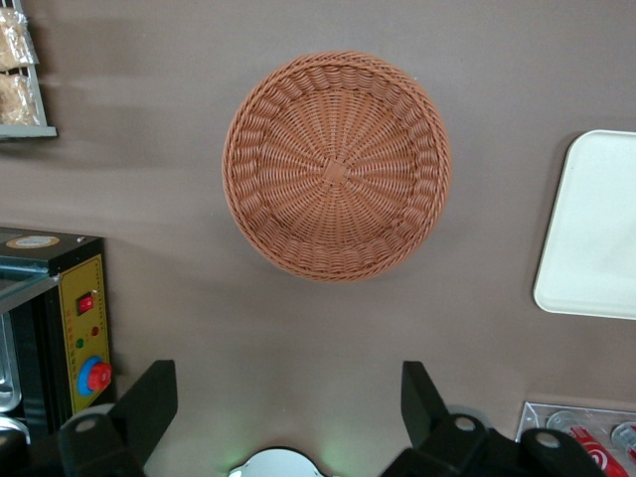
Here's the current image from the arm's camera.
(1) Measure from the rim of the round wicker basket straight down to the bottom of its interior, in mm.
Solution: 48
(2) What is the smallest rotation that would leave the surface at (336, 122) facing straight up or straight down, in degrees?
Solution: 3
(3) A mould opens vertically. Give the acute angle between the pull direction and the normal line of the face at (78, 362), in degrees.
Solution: 89
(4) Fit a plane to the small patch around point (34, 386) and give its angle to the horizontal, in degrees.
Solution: 12
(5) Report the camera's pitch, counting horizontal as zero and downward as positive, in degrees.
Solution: 74
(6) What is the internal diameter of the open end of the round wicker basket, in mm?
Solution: 273
